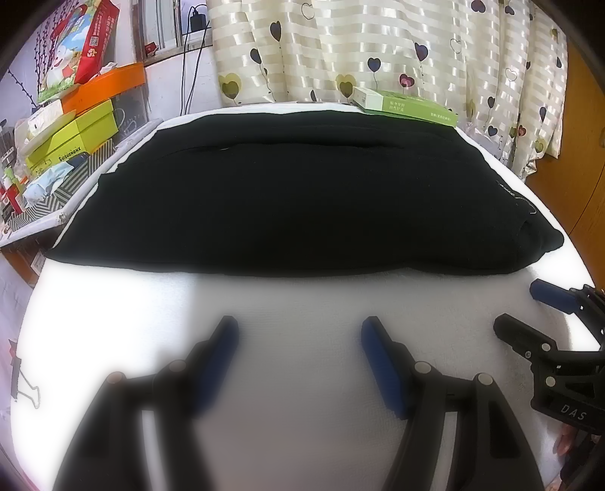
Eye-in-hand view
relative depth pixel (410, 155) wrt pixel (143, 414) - 156 mm
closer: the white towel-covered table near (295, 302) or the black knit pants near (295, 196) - The white towel-covered table
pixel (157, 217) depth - 174 mm
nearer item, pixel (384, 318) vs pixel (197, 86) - Pixel (384, 318)
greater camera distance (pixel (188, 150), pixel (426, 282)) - Pixel (188, 150)
